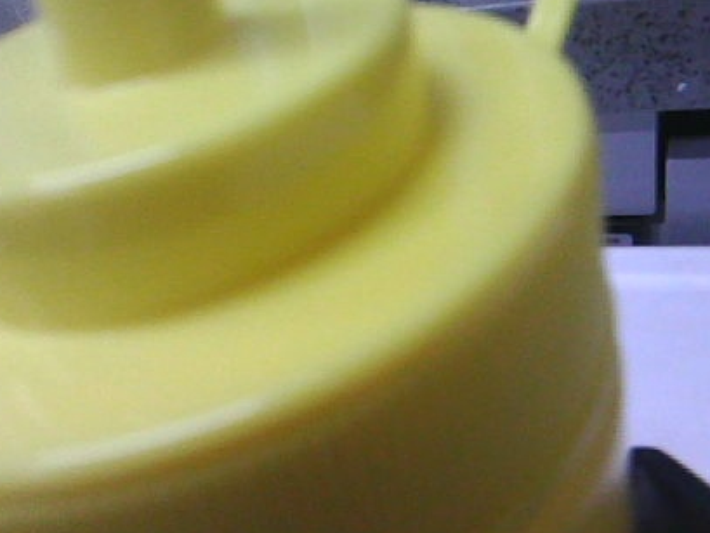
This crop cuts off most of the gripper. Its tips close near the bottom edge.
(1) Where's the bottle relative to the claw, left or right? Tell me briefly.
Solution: Easy: left.
